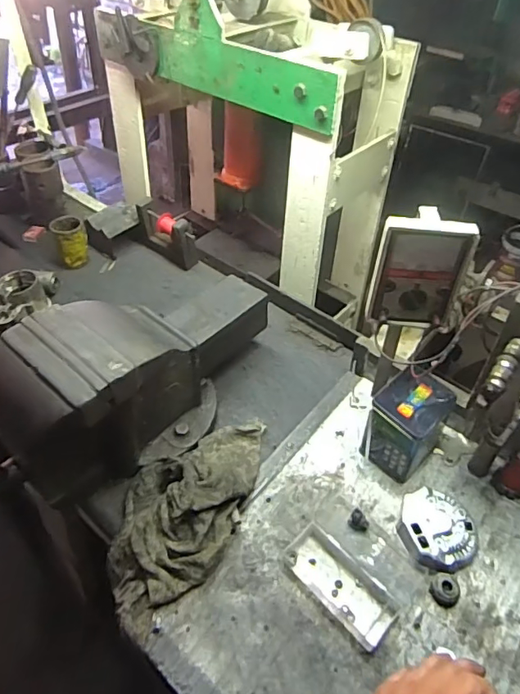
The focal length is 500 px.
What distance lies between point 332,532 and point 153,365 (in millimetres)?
370

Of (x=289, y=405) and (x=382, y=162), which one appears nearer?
(x=289, y=405)

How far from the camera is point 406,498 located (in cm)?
83.2

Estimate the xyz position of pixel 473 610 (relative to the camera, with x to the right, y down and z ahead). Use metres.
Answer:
(0.293, 0.355, 0.746)

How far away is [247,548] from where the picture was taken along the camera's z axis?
0.79m

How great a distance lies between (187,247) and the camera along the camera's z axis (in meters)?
1.25

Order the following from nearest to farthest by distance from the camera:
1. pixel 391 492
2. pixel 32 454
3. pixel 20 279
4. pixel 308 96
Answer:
1. pixel 32 454
2. pixel 391 492
3. pixel 308 96
4. pixel 20 279

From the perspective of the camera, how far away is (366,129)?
1258 mm

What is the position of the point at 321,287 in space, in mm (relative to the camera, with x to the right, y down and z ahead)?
(203, -204, 1649)

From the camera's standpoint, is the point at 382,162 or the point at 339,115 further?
the point at 382,162

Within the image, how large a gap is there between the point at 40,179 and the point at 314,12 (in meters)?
0.83

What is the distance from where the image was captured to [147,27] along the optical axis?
1.12 metres

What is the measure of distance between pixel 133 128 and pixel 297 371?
90.2 cm

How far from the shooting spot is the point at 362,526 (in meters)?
0.81

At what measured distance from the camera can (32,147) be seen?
54.00 inches

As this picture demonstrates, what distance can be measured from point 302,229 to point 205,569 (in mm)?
762

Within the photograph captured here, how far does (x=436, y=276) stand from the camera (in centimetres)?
72.7

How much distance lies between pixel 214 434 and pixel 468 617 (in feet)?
1.51

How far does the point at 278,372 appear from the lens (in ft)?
3.61

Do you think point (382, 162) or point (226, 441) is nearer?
point (226, 441)

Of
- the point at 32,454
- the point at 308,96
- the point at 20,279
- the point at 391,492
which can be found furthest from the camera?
the point at 20,279

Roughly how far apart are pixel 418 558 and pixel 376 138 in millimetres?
955

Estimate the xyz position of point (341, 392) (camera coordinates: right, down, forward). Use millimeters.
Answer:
(163, 86, 1026)
